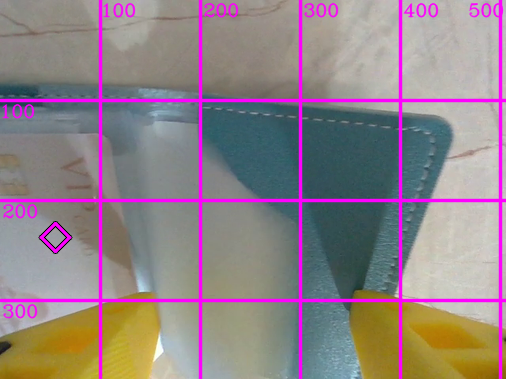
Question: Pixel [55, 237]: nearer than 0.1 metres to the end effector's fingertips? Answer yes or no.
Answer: yes

